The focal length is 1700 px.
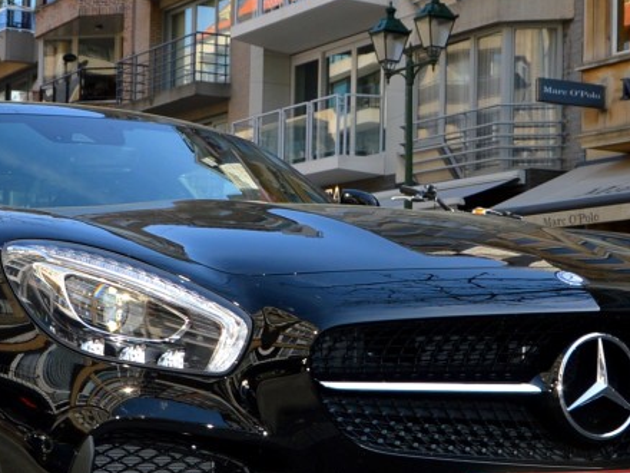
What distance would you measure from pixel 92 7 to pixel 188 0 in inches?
161

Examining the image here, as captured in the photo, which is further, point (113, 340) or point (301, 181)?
point (301, 181)

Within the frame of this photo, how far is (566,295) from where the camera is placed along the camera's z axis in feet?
12.4

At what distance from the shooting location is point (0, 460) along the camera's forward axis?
361cm

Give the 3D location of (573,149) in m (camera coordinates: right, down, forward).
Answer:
(3.59, -1.20, 23.86)

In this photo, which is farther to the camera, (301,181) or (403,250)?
(301,181)

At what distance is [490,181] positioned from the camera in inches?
946

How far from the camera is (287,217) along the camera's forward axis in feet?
14.3

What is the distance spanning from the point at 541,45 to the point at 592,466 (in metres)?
21.5

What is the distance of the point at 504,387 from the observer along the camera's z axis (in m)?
3.65

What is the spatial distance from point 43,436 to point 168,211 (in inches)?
37.9

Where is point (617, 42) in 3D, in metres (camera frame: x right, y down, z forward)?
(3.98, -2.54, 22.66)

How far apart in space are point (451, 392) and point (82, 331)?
0.79 m

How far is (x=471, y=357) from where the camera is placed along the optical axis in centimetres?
365

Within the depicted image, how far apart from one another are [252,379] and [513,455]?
602 mm

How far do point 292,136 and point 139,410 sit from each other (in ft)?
88.9

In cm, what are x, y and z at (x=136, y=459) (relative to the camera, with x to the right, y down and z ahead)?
(-37, 46, 346)

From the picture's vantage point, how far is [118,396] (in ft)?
11.4

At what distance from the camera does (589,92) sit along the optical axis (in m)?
22.1

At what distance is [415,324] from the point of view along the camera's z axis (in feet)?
11.8
